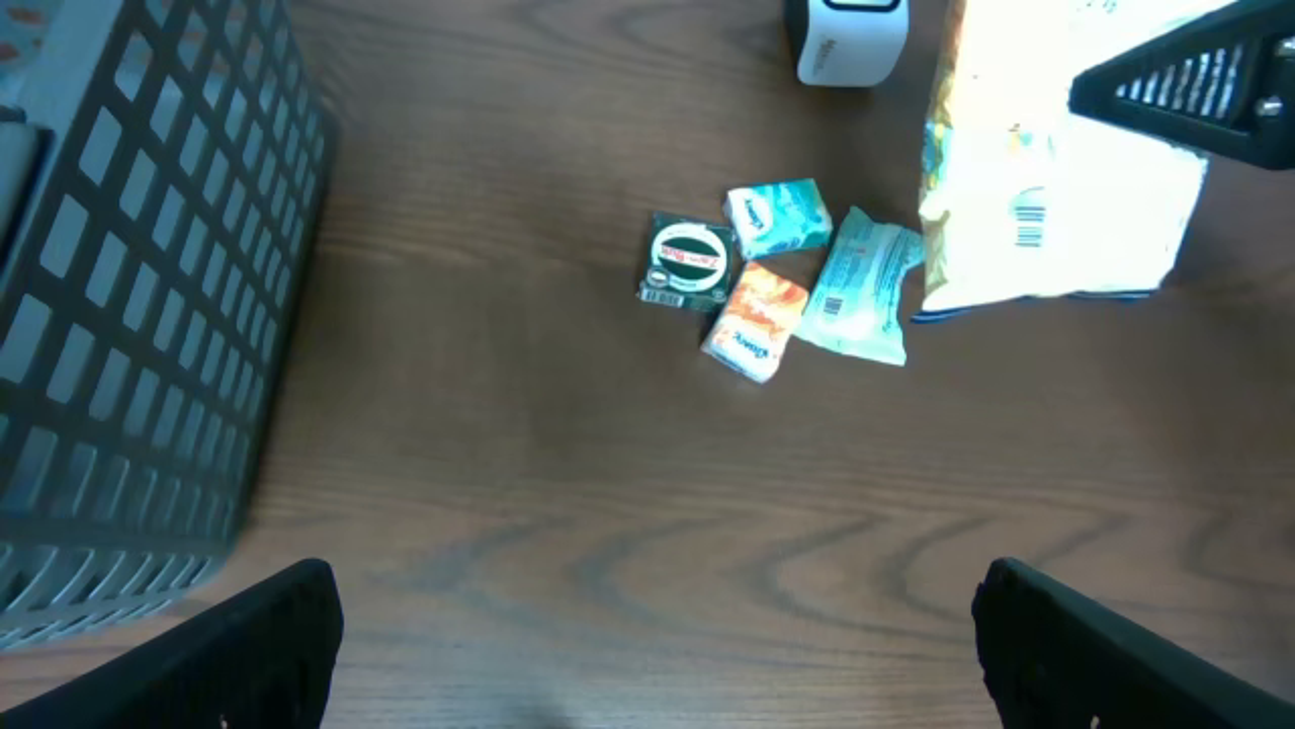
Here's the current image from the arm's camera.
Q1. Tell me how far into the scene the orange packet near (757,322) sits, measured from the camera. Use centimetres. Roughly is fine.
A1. 46 cm

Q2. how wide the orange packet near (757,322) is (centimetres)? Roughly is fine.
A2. 5 cm

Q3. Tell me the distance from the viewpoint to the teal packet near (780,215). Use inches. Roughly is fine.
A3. 19 in

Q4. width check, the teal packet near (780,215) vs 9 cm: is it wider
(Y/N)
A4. N

